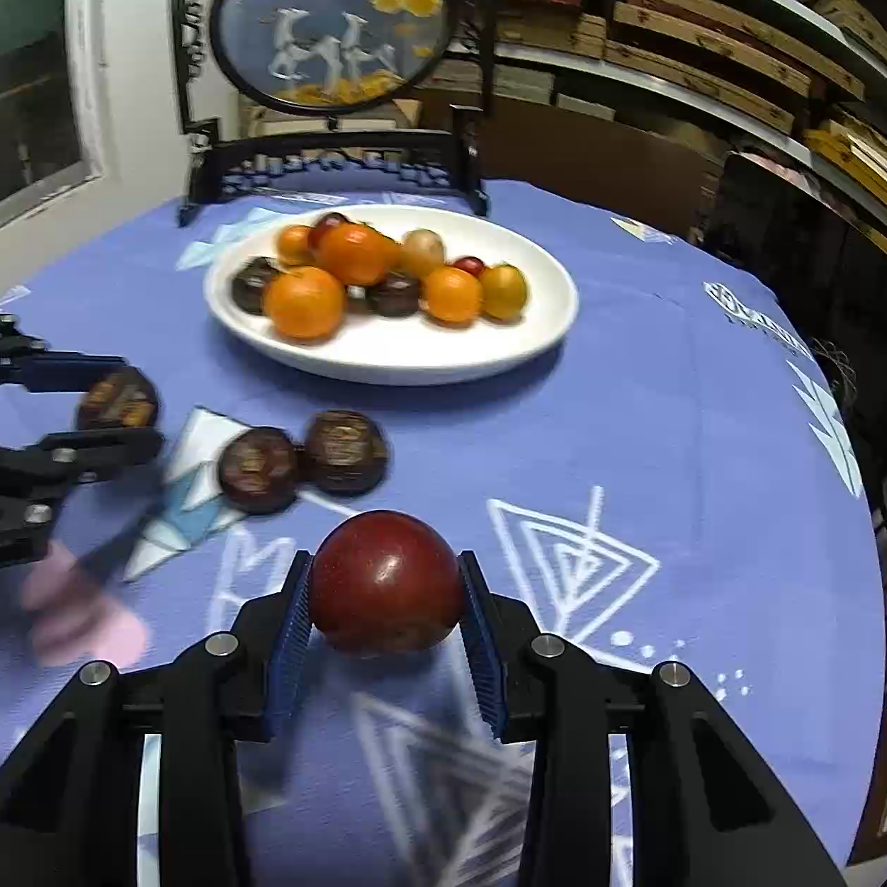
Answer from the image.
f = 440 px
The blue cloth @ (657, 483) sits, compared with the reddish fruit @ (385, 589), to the right in the photo.
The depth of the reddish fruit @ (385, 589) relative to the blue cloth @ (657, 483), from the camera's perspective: closer.
